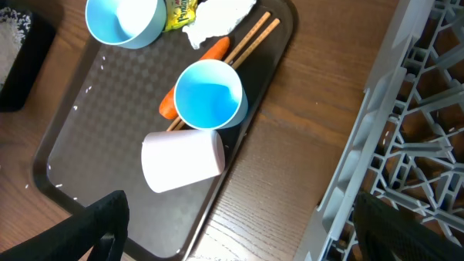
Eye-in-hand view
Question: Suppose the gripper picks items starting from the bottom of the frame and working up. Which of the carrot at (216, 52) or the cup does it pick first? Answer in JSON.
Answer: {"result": "the carrot"}

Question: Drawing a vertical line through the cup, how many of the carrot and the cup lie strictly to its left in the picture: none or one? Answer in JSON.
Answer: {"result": "none"}

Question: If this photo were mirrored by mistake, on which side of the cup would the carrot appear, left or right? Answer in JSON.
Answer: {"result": "left"}

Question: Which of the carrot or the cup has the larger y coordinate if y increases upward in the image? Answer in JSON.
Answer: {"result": "the cup"}

